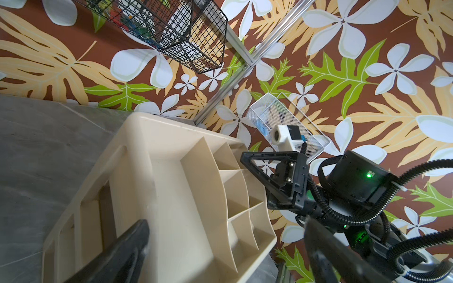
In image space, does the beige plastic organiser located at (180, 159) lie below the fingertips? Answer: No
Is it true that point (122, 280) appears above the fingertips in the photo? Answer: No
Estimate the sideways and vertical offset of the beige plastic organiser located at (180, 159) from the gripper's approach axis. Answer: Left: 6.9 cm, down: 4.7 cm
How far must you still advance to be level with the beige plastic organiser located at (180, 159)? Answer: About 14.2 cm
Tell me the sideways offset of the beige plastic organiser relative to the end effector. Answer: Left: 6.9 cm
